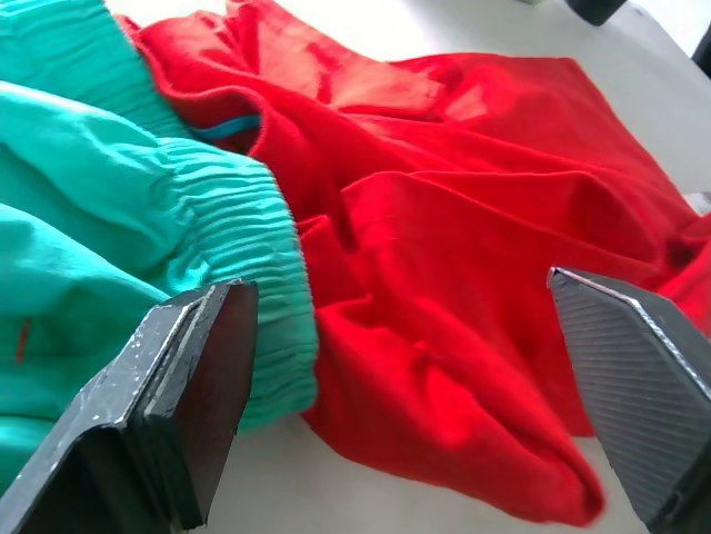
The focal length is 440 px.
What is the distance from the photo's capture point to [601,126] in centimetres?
29.3

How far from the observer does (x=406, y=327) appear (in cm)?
11.3

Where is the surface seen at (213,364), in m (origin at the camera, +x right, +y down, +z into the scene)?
(-0.023, 0.016, 0.071)

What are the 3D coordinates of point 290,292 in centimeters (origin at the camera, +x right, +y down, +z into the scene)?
(-1.4, 0.6, 9.6)

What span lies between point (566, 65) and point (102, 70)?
1.056 feet

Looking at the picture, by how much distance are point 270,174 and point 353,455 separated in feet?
0.254

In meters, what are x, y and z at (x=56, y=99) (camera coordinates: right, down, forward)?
(-0.071, -0.039, 0.102)

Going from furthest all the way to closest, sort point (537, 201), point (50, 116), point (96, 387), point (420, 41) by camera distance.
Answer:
1. point (420, 41)
2. point (537, 201)
3. point (50, 116)
4. point (96, 387)

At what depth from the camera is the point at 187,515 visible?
66 mm

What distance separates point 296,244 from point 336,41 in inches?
6.22

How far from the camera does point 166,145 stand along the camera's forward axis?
12.0 cm

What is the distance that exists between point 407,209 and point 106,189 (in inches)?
2.99

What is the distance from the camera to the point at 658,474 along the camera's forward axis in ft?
0.218

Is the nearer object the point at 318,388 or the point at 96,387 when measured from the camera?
the point at 96,387

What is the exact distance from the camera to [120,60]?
0.378 feet

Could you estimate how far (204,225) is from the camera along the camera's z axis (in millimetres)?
109

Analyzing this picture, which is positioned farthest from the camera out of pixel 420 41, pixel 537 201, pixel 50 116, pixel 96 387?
pixel 420 41

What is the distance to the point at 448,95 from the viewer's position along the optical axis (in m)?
0.238

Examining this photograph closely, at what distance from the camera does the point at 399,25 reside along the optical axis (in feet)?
0.854

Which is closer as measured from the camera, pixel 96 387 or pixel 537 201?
pixel 96 387

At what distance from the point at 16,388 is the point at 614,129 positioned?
347mm

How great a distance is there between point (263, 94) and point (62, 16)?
0.054m

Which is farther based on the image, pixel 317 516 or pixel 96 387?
pixel 317 516
